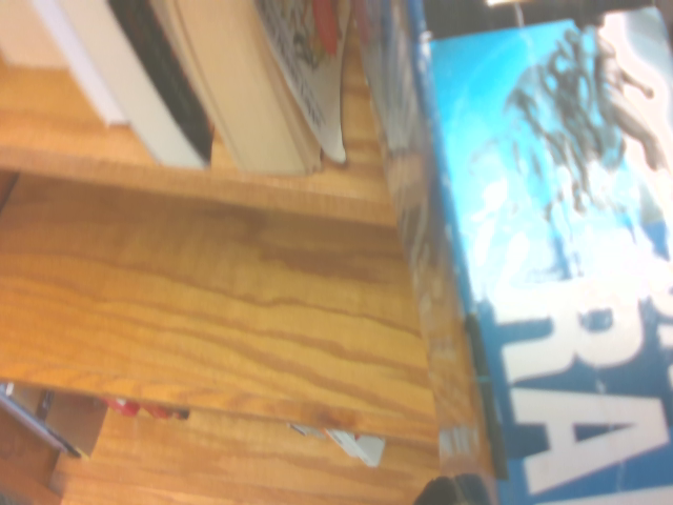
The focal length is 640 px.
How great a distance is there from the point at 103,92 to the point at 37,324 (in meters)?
0.390

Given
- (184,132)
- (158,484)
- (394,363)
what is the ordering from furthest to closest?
1. (158,484)
2. (394,363)
3. (184,132)

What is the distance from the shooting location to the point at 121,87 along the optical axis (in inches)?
9.47

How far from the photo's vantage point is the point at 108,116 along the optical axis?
274mm

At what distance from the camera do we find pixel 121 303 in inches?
23.36

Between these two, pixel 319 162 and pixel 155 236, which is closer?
pixel 319 162

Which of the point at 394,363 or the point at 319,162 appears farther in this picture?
the point at 394,363

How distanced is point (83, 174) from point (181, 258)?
1.117 feet

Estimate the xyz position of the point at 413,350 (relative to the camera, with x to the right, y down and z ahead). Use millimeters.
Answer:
(69, 95, 581)

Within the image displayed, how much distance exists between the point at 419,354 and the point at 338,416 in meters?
0.093

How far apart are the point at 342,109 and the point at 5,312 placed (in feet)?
1.434

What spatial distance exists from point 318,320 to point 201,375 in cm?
11.5

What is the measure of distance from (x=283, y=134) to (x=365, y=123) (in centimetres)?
5.3

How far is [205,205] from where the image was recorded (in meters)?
0.653

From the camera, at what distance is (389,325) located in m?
0.593

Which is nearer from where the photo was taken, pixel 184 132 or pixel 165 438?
pixel 184 132

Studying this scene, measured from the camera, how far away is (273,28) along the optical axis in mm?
223

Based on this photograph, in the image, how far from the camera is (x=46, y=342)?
0.572 meters

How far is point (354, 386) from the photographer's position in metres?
0.561

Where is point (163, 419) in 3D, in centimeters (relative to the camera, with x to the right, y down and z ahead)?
(-24.1, 23.9, 88.7)

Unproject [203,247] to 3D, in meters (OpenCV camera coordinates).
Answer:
(-0.132, 0.002, 0.627)

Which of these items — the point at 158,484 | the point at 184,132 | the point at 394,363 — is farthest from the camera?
the point at 158,484

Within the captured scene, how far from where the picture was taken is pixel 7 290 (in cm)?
59.4
